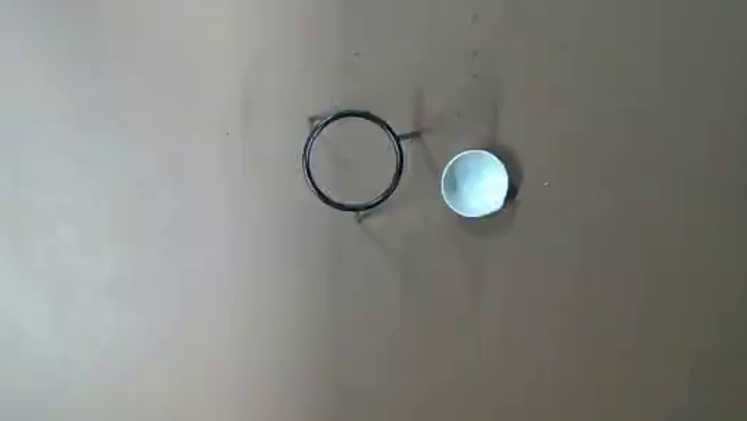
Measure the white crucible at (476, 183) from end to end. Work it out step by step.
Real size ≈ 6.8 cm
Edge pixels: (441, 183), (509, 183)
Size in pixels = 509 − 441 = 68 px
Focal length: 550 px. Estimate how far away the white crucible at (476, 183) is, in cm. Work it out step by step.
Depth = focal length × real size / size in pixels = 550 × 6.8 / 68 = 55.0 cm
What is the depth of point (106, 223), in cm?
59.6
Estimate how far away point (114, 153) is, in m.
0.582
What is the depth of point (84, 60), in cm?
56.5
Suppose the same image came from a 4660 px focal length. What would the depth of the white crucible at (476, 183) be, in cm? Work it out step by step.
Depth = focal length × real size / size in pixels = 4660 × 6.8 / 68 = 466.0 cm
